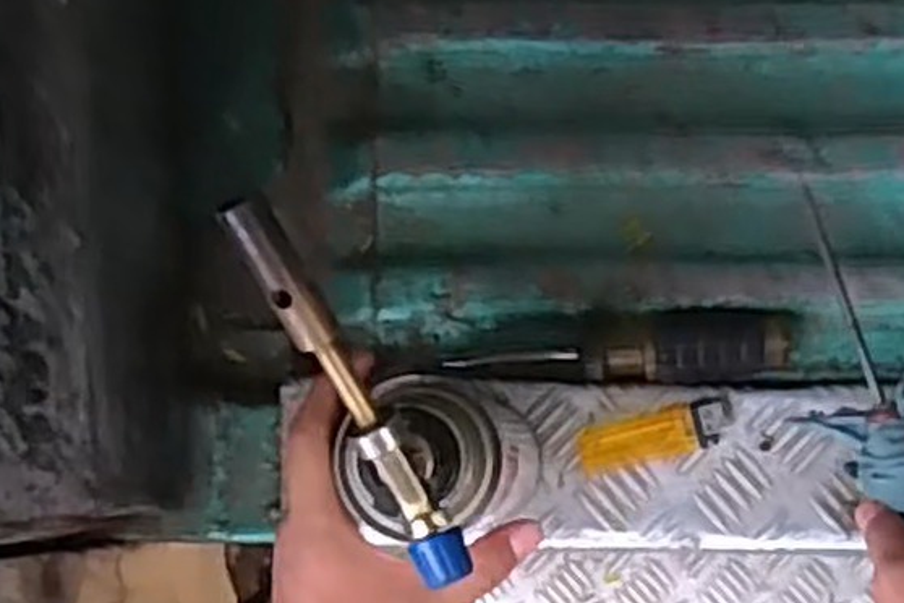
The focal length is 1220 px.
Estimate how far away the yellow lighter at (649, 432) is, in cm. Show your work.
Edge pixels: (574, 459), (727, 418)
True size ≈ 8.2 cm
Size in pixels = sqrt((727 - 574)^2 + (459 - 418)^2) = 158 px
Distance from the camera = focal length * true size / size in pixels = 1220 * 8.2 / 158 = 63.3 cm
